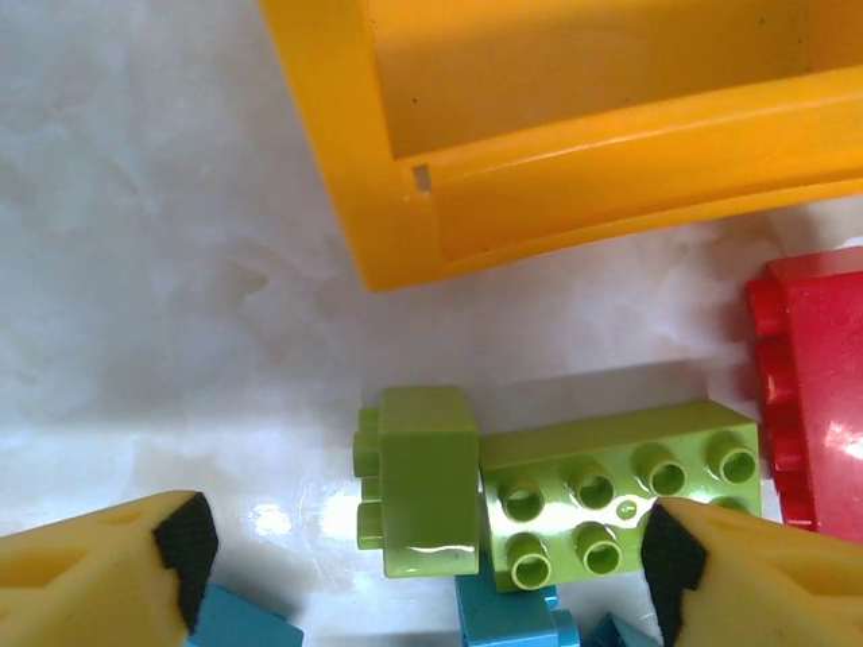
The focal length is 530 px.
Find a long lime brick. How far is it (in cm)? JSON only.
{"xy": [620, 492], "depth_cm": 11.9}
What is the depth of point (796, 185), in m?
0.097
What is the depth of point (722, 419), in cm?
12.2
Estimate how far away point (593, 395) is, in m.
0.135
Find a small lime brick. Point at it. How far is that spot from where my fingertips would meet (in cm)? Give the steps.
Where the fingertips would meet: at (427, 521), depth ~ 9.4 cm
Small lime brick: at (425, 479), depth ~ 10.4 cm
Forward = object depth - fingertip depth = 10.4 - 9.4 = 1.0 cm
Right of the fingertips ~ 0.0 cm
Down from the fingertips ~ -0.5 cm
Straight-line distance = sqrt(forward**2 + right**2 + down**2) = sqrt(1.0**2 + 0.0**2 + (-0.5)**2) = 1.1 cm
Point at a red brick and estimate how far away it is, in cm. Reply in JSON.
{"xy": [809, 391], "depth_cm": 11.0}
